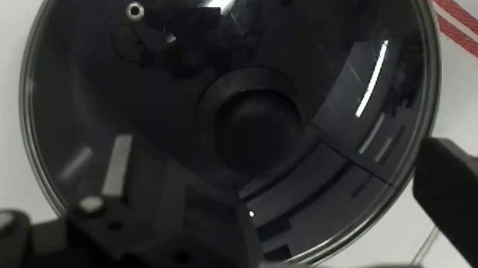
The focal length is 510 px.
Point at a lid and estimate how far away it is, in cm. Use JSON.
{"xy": [230, 76], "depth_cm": 26.1}
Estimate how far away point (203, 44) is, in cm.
30.6
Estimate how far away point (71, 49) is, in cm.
30.1
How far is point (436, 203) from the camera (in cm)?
15.0
